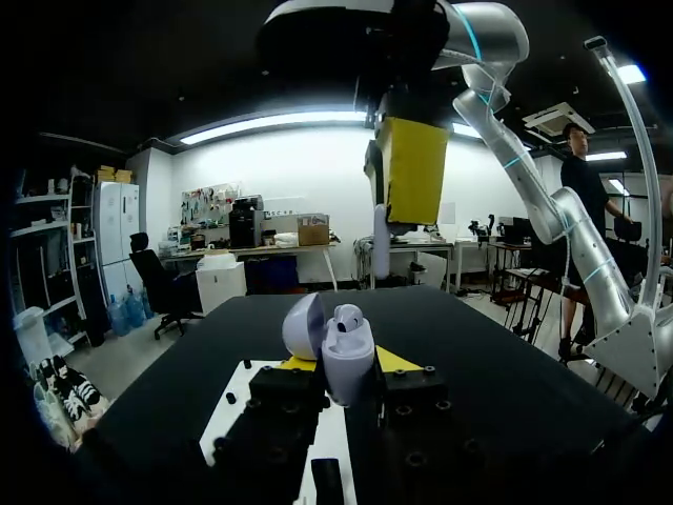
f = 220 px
How far off is the spot at <274, 163> from whoever took this picture? I need it in feet. A rough figure will do. 9 ft
which is deeper the spot at <343, 136> or the spot at <188, 357> the spot at <343, 136>
depth from camera for the spot at <287, 119>
I need it in feet. A rough figure will do. 8 ft
Is the spot at <327, 337> at less than 0.2 ft from the camera? Reply YES or NO. NO
Given the spot at <337, 248> and the spot at <215, 298>, return the one farther from the camera. the spot at <337, 248>
What distance is there between the spot at <337, 248> and the spot at <343, 136>? I need it in feet. A rough figure will do. 6 ft
How long would a straight line from the spot at <327, 337> to the spot at <215, 298> be? I need it in feet. A rough figure will do. 7 ft
